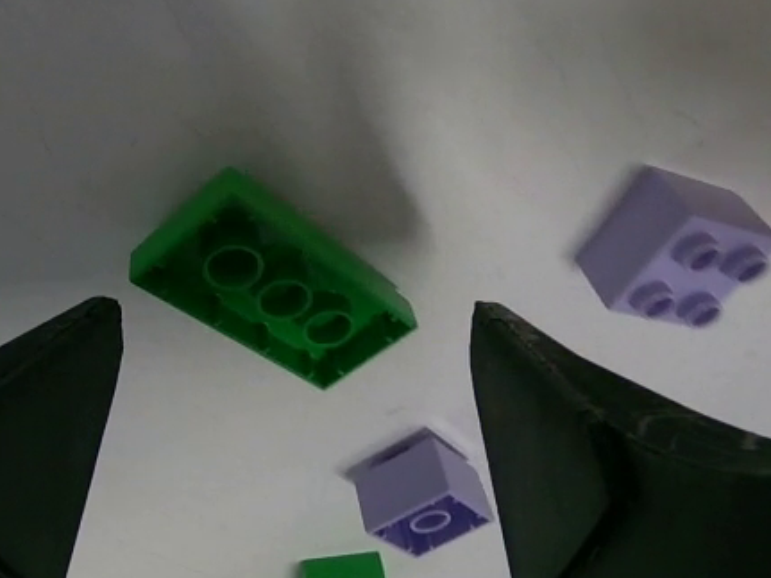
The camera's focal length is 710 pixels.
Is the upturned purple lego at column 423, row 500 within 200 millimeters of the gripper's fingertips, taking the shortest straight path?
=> yes
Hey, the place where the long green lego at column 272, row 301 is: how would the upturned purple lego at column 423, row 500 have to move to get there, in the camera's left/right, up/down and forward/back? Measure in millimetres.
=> left 43 millimeters, up 66 millimeters, back 49 millimeters
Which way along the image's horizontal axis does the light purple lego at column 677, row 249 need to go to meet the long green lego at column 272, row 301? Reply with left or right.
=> left
